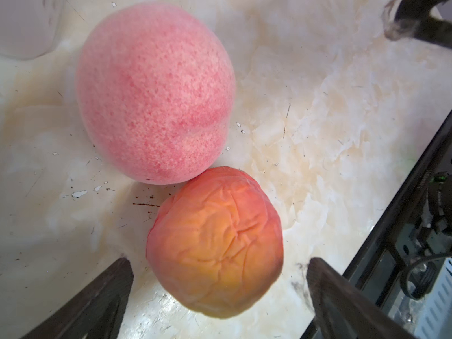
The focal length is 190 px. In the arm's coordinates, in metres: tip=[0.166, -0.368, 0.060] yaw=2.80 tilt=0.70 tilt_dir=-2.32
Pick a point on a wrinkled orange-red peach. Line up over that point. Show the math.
Wrinkled orange-red peach: at (217, 243)
Where the gripper would land: (216, 270)
Gap right in the image ≈ -0.005 m
Gap up in the image ≈ 0.016 m
Image right, in the arm's axes = (cos(yaw), sin(yaw)) = (cos(2.80), sin(2.80)) = (-0.942, 0.335)
Image up, in the arm's axes = (-sin(yaw), cos(yaw)) = (-0.335, -0.942)
Move = gap right · image right + gap up · image up = -0.005 · (-0.942, 0.335) + 0.016 · (-0.335, -0.942) = (-0.001, -0.017) m
Target = tip + move = (0.166, -0.368) + (-0.001, -0.017) = (0.165, -0.385) m
Distance to move = √((-0.001)² + (-0.017)²) = 0.017 m
Lined up before moving (within 0.02 m)? 0.017 < 0.02, so yes
